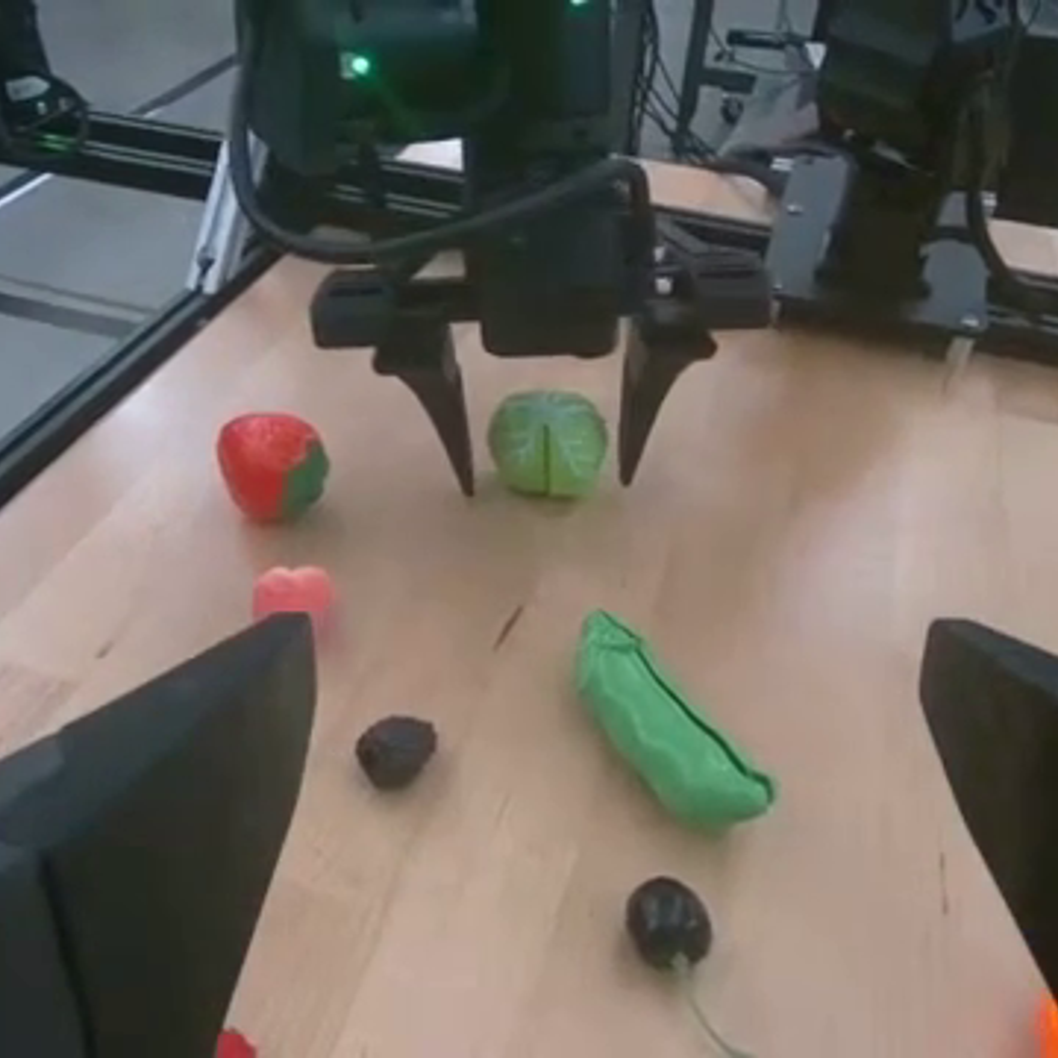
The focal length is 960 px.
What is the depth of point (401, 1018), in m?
0.27
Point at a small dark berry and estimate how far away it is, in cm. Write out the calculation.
Pixel: (395, 747)
Edges: (357, 753), (433, 753)
Apparent size = 433 - 357 = 76 px
Real size: about 2.5 cm
Distance = focal length * real size / apparent size = 960 * 2.5 / 76 = 31.6 cm
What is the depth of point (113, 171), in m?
0.66
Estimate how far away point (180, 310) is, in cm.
53.6
